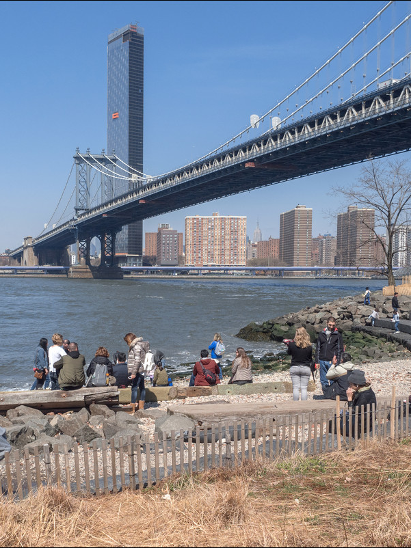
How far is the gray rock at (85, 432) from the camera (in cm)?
780.1
